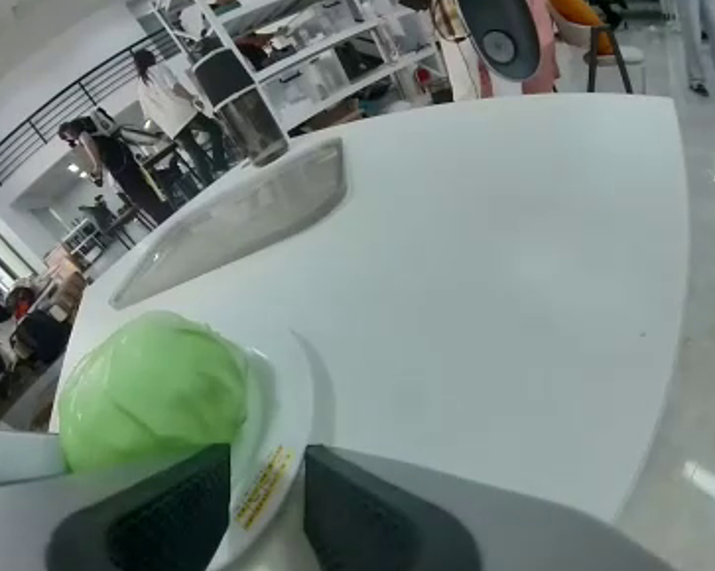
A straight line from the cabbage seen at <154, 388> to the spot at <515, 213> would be 21 cm long.
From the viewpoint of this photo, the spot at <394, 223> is 22 cm away.
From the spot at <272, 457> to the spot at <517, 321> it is 12 cm.
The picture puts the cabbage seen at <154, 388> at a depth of 9 cm.
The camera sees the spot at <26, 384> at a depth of 136 cm.
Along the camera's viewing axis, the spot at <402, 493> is 7 cm out.
